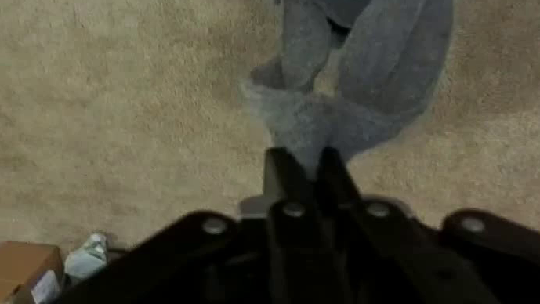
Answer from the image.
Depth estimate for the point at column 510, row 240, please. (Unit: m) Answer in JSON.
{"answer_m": 0.123}
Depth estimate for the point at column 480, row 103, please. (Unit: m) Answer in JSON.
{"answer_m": 1.198}
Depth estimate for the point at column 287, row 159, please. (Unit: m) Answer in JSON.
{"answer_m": 0.162}
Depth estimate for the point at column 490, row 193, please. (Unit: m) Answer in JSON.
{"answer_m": 1.283}
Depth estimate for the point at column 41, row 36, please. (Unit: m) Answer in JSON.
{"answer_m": 1.387}
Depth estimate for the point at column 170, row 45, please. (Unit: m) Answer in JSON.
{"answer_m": 1.316}
